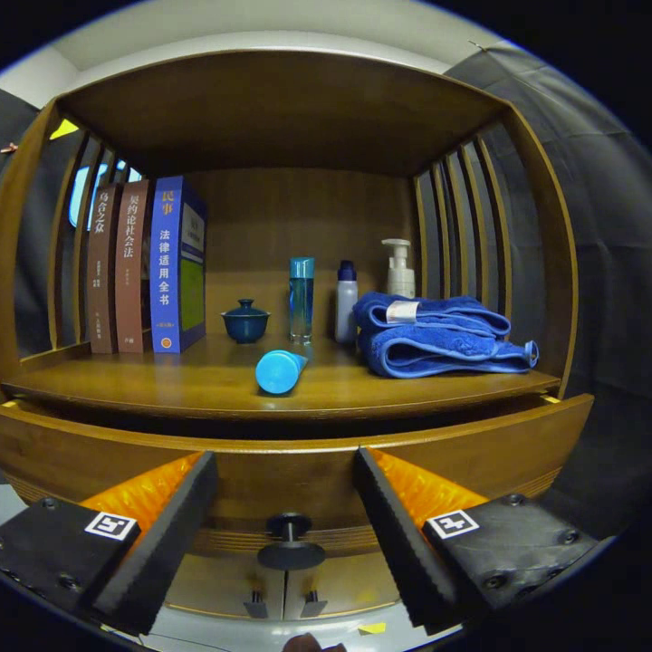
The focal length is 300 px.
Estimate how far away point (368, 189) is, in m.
0.49
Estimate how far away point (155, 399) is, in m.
0.20
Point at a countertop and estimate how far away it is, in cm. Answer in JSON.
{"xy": [206, 385], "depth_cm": 23.9}
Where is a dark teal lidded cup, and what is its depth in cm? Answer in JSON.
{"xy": [245, 321], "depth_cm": 41.1}
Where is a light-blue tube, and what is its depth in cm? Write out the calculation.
Location: (281, 370)
Endpoints: (256, 365), (298, 379)
Size in the image = √((298 − 256)² + (379 − 365)²) = 44 px
Real size ≈ 3.3 cm
Depth = focal length × real size ÷ size in the image = 300 × 3.3 ÷ 44 = 22.5 cm
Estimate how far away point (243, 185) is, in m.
0.48
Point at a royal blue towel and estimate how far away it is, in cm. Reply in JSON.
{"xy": [437, 337], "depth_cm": 24.2}
